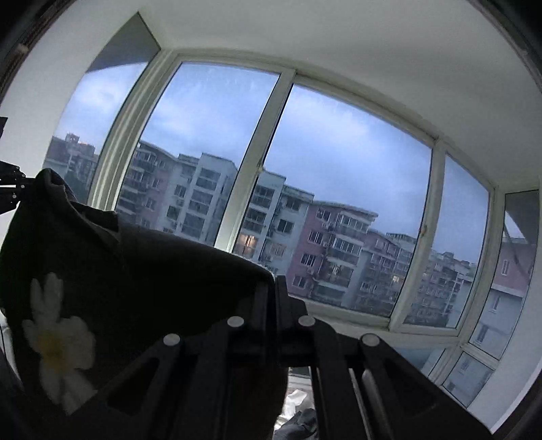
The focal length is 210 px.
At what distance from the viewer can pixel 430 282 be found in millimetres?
923

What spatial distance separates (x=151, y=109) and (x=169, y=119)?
0.151 meters

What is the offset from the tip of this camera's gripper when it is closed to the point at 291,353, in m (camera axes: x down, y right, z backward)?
(0.010, 0.007, 0.064)

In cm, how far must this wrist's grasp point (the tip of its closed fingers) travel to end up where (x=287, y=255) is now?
74.3

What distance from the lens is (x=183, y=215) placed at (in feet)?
2.714

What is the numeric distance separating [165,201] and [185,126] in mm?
356

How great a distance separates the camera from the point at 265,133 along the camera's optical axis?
80.0 centimetres

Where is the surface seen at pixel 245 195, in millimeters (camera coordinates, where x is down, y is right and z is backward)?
(-121, -95, -802)

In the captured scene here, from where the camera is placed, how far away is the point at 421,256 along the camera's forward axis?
890 millimetres

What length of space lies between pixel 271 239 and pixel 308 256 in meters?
0.177

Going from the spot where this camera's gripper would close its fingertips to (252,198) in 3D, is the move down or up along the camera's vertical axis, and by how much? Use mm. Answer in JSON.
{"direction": "up", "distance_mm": 148}

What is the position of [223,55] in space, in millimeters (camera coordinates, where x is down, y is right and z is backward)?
(-910, -248, -805)

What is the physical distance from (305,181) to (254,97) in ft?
1.482

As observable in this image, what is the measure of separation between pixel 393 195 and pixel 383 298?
1.710 ft

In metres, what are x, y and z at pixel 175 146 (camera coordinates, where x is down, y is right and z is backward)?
(-0.356, -0.425, -0.815)

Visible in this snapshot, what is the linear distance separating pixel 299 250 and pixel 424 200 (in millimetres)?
763

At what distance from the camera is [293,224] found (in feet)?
2.821

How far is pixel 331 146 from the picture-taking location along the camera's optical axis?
857 millimetres

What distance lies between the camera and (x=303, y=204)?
0.859 meters

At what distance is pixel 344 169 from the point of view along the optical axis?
865 mm

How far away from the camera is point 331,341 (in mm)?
64

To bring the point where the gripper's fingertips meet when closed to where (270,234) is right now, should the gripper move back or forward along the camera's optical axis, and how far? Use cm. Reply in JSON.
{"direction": "forward", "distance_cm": 72.6}
